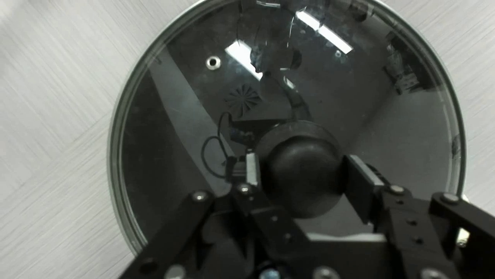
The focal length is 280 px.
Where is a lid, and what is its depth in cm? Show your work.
Position in the image: (320, 61)
Opposite edges: (110, 137), (448, 76)
Size in pixels = √((448 - 110)² + (137 - 76)²) = 343 px
True size ≈ 24.9 cm
Depth = focal length × true size / size in pixels = 280 × 24.9 / 343 = 20.3 cm
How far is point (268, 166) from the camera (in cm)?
16.1
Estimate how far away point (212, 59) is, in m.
0.205
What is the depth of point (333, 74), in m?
0.208
